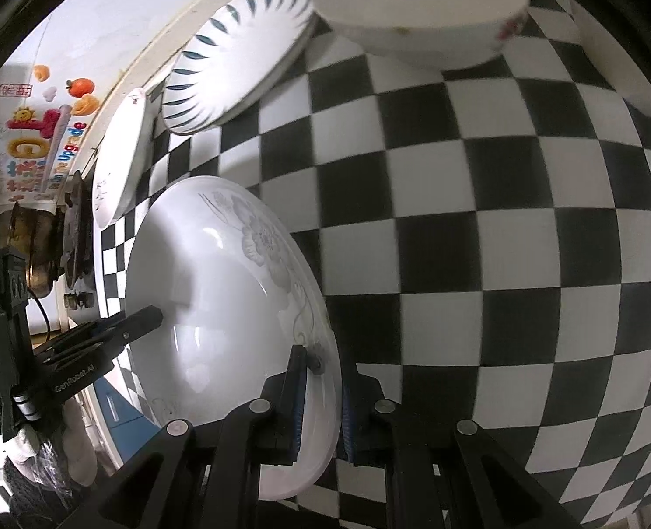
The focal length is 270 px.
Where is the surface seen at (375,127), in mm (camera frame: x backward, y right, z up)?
(-147, 30, 84)

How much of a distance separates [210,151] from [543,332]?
0.924ft

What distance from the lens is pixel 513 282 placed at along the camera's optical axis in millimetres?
117

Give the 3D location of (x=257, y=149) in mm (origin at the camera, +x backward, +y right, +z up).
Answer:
(-189, -51, 88)

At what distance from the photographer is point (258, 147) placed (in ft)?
0.62

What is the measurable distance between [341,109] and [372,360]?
0.527 ft

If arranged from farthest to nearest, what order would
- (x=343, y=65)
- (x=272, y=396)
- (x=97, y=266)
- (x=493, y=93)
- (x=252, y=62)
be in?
(x=97, y=266), (x=252, y=62), (x=343, y=65), (x=493, y=93), (x=272, y=396)

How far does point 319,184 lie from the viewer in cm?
16.6

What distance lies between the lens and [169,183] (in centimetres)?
24.6

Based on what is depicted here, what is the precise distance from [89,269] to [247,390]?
45.9cm

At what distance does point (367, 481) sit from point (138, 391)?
378 millimetres

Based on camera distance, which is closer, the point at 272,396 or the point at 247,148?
the point at 272,396

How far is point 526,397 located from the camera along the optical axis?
0.11m

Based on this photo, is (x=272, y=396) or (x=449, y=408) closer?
(x=272, y=396)

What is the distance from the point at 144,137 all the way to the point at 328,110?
254 millimetres

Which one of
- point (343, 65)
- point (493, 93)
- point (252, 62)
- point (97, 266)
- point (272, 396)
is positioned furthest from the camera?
point (97, 266)

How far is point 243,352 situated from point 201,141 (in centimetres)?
19.5

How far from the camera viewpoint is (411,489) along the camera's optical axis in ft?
0.14

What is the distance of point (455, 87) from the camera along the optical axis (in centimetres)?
12.3

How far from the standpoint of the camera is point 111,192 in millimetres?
326

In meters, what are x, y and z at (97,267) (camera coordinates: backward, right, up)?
(-0.366, -0.418, 0.004)

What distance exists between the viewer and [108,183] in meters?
0.33

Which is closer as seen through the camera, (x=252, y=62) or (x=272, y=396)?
(x=272, y=396)
